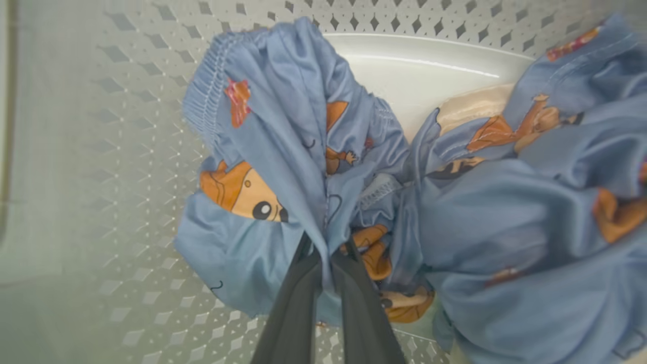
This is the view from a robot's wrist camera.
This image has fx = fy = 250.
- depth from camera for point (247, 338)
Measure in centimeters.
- 13.3 cm
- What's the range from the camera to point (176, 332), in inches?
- 4.9 in
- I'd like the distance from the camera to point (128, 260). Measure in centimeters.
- 15.5 cm
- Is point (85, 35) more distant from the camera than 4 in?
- Yes
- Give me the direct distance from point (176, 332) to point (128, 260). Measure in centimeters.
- 6.4 cm
